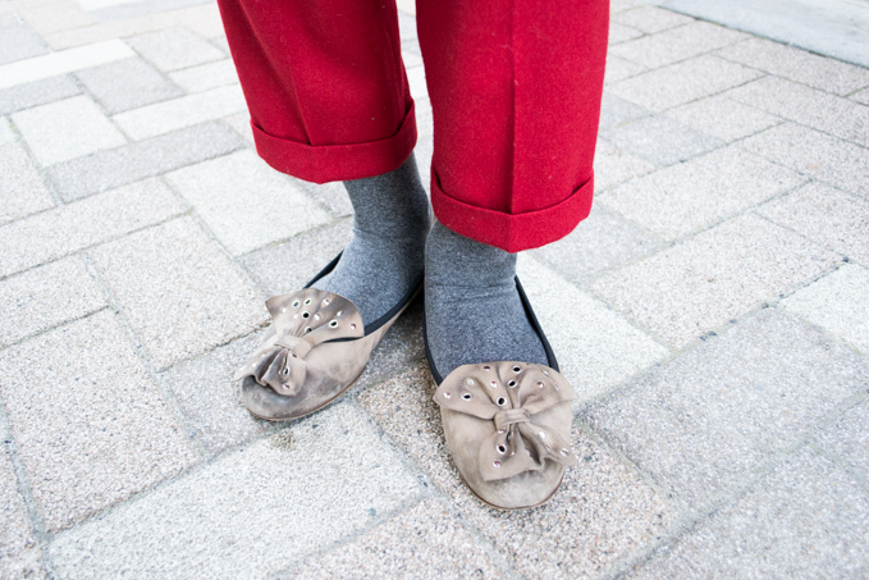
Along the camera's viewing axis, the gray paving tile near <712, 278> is 72.7 cm out.
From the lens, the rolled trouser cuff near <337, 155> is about 55.7 cm away.
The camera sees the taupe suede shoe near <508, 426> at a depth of 53.4 cm.
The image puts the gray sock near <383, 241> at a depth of 66.0 cm.
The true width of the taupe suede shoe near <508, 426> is 9.2 cm.
